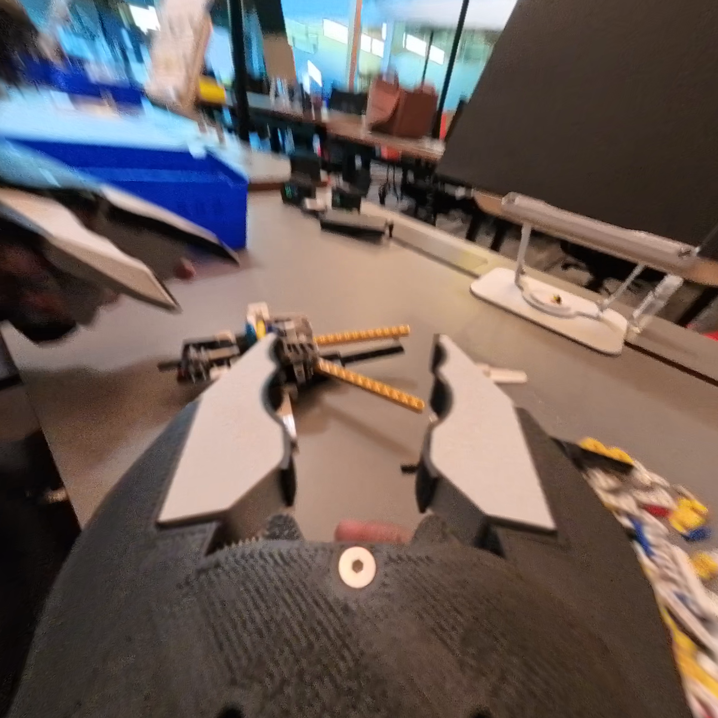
[request] What's the depth to point (462,318) (cm)?
[reply] 42.4cm
[request] Depth check: which is nearer the camera, point (402,31) or point (569,420)?
[reply] Point (569,420)
[request] Point (494,92) — depth (cm)?
[reply] 41.3cm
[request] nearer the camera? point (191,374) or point (352,24)
[reply] Point (191,374)
[request] Estimate the distance from the camera to point (373,404). (Unit: cm)
[reply] 28.0cm
[request] Kindly provide the distance between point (191,374) and point (352,24). (Unit: cm)
[reply] 692.8cm
